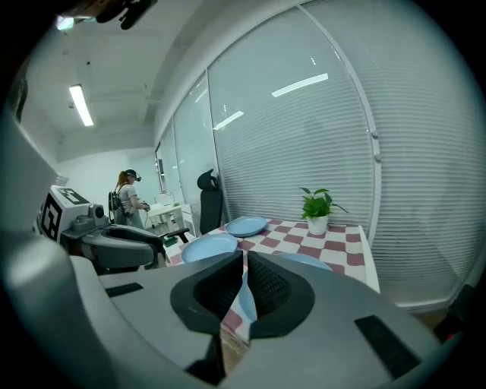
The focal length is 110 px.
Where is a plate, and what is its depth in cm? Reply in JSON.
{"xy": [245, 226], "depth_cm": 70.9}
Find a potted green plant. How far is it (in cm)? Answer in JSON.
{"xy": [316, 208], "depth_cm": 46.1}
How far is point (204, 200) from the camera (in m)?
1.13
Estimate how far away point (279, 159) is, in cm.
68.7
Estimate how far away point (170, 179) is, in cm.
213.8
